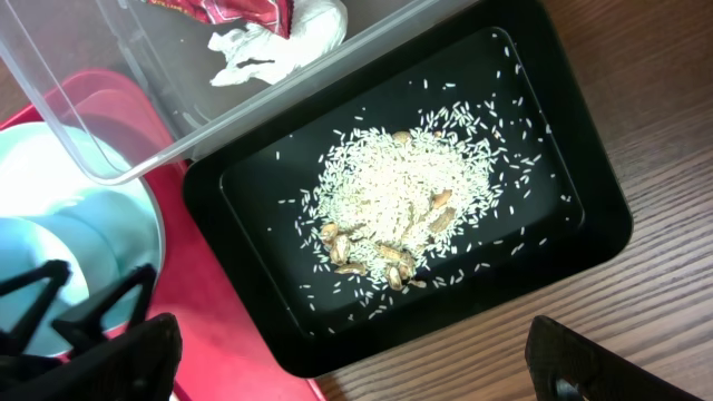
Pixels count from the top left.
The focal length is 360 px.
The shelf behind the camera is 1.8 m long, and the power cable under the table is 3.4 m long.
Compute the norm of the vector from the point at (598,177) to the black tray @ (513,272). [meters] 0.090
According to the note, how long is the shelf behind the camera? 1.8 m
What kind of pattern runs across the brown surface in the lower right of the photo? Wood-grain lines
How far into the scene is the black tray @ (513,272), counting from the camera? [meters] 0.276
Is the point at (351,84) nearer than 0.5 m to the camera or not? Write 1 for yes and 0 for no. 1
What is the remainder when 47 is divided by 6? 5
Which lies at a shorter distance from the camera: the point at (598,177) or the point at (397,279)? point at (598,177)
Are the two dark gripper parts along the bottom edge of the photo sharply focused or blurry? Blurry
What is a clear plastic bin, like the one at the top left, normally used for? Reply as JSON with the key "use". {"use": "storing things"}
